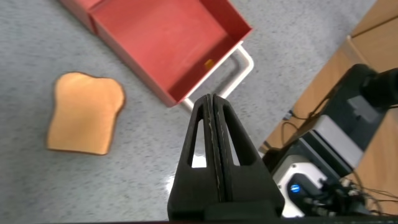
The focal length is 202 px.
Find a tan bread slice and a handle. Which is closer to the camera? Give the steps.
Tan bread slice: pixel (84, 121), depth ≈ 28.7 cm
Handle: pixel (239, 62), depth ≈ 40.2 cm
Depths: 28.7 < 40.2
Answer: tan bread slice
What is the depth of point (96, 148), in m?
0.288
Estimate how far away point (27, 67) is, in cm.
29.3
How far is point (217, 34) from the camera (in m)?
0.395
